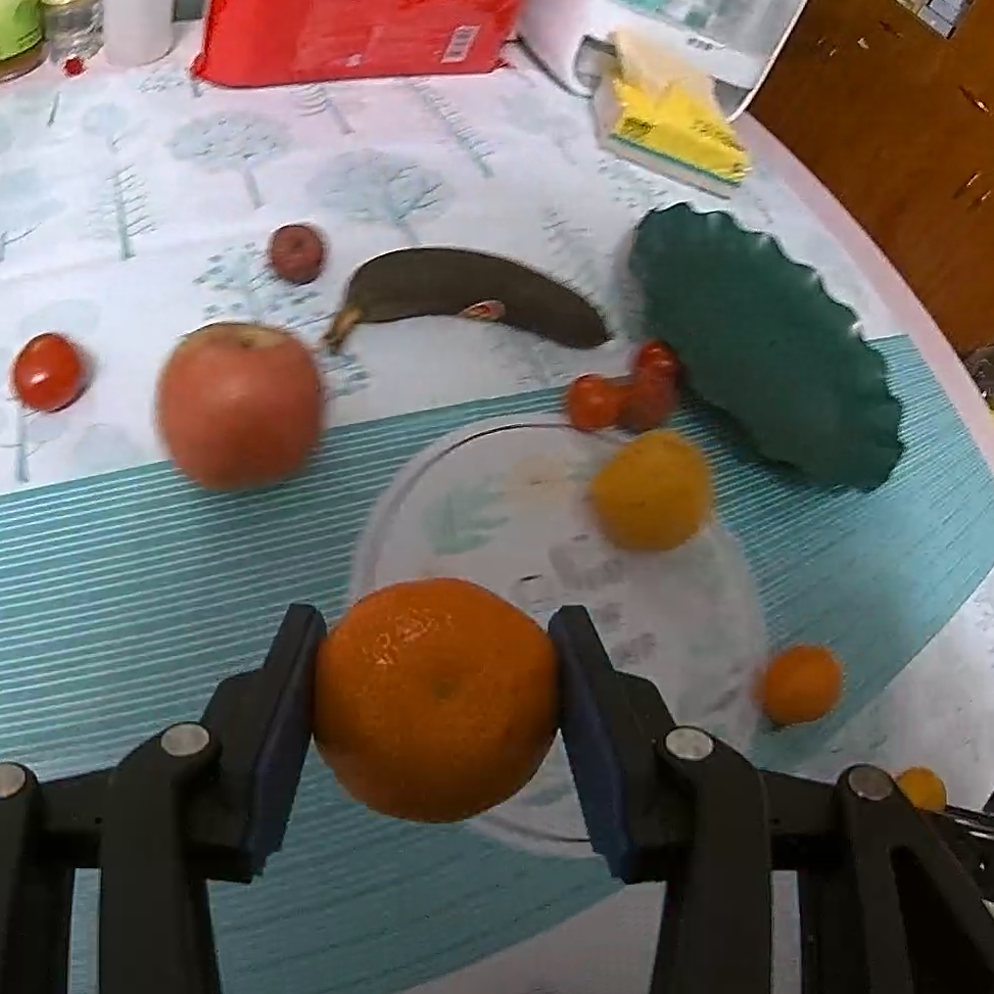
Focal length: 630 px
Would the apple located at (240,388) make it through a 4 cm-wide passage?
Nope

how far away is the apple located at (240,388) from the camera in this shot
21.2 cm

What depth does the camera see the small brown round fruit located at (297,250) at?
29.6 cm

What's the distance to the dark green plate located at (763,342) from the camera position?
38.0 cm

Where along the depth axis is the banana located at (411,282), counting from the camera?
30.1 cm

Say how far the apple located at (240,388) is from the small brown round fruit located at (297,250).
11.6 cm

